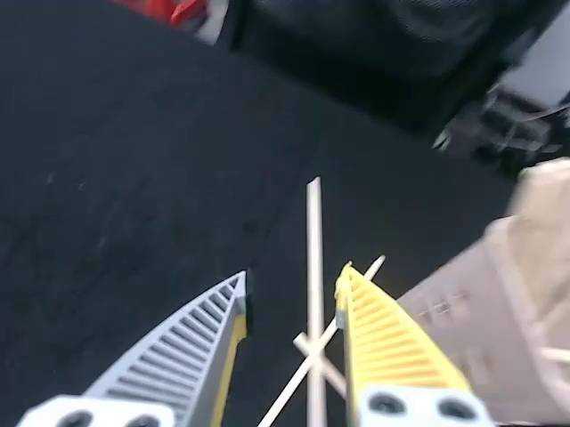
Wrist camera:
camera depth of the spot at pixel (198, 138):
34.6 cm.
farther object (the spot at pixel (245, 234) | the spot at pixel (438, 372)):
The spot at pixel (245, 234).
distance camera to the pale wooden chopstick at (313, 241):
31.6 cm.
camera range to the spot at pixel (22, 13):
38.0 cm.
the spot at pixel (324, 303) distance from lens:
29.3 cm.
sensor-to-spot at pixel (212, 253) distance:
29.6 cm.
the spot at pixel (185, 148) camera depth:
33.8 cm.
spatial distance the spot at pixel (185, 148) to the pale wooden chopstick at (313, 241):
13.1 cm.
